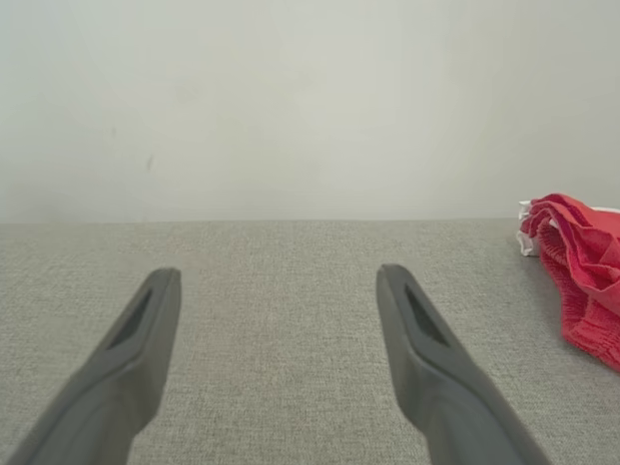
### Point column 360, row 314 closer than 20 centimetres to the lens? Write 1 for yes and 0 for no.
0

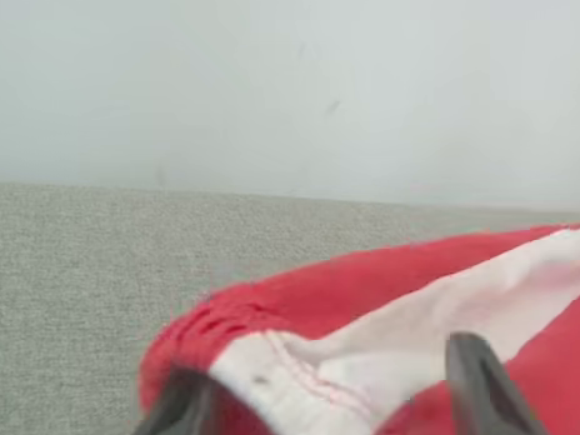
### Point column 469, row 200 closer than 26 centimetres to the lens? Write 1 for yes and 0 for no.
0

